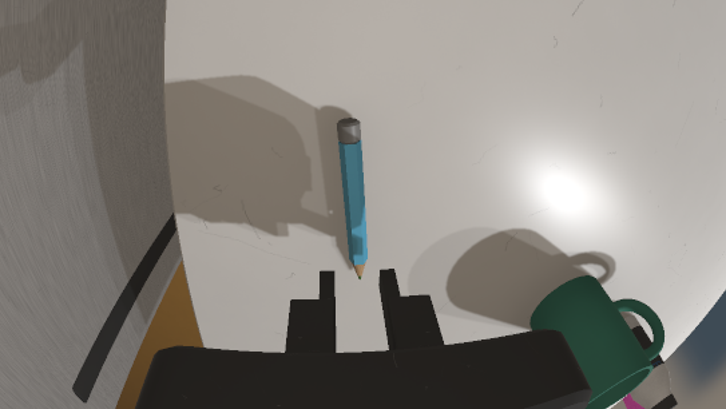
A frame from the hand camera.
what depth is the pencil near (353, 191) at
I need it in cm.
14 cm

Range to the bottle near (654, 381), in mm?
184 mm

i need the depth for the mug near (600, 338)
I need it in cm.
16 cm

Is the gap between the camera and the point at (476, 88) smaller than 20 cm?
yes

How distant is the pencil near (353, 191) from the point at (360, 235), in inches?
1 in

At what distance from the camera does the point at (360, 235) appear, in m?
0.15 m

